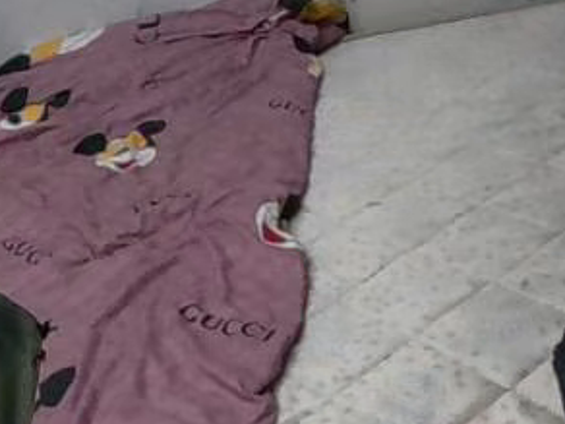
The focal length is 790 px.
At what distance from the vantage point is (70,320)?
76.3 cm

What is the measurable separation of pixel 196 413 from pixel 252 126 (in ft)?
1.64

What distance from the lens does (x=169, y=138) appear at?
1060 millimetres

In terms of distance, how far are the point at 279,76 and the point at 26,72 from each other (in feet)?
1.43

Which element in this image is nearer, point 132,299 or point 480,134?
point 132,299

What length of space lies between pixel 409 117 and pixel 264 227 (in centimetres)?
29.9

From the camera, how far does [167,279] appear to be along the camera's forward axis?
0.78 metres

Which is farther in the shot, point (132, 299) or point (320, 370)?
point (132, 299)

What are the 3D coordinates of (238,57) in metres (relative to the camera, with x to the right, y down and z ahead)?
(-0.067, -0.228, 1.211)

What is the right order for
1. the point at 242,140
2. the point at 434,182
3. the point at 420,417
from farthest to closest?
the point at 242,140
the point at 434,182
the point at 420,417

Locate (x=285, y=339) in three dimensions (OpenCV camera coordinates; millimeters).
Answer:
(2, 113, 683)

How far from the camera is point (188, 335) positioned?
70.1 centimetres

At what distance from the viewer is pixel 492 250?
0.74 meters

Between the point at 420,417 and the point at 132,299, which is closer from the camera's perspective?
the point at 420,417

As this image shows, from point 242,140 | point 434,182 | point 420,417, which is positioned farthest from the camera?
point 242,140

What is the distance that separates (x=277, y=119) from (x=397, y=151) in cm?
17.9

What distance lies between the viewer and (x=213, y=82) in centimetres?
116.6

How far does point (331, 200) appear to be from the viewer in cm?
88.4

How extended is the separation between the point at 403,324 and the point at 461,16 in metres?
0.74

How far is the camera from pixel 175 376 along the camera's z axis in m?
0.66

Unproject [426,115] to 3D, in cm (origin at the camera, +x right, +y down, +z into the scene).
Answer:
(17.7, -11.7, 100.9)

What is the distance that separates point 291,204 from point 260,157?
101 millimetres

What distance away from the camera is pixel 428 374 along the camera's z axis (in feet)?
2.04
